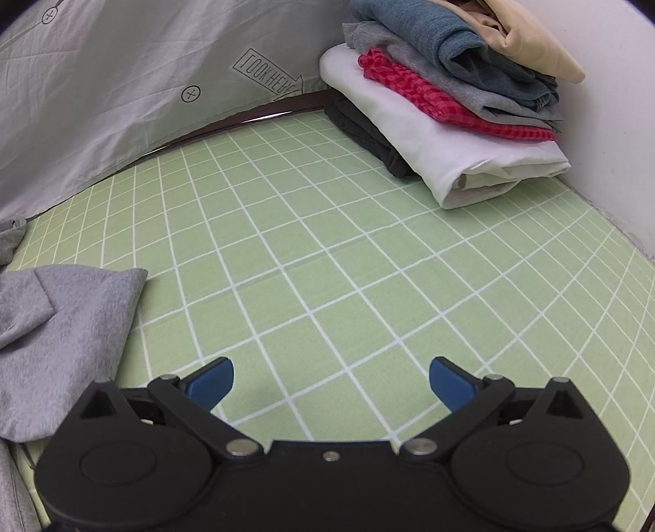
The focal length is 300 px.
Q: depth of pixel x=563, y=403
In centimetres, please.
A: The camera sees pixel x=563, y=403 at a depth of 6.8 centimetres.
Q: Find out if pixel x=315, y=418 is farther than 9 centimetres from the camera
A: yes
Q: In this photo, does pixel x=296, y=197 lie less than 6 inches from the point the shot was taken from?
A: no
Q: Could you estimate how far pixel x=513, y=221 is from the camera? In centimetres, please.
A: The camera is separated from pixel x=513, y=221 by 27.7 centimetres.
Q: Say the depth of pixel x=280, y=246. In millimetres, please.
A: From the lens, pixel x=280, y=246 is about 243 millimetres away.
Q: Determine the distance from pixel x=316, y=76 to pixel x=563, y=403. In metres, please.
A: Taking depth into account, pixel x=316, y=76 and pixel x=563, y=403 are 0.523 metres apart.
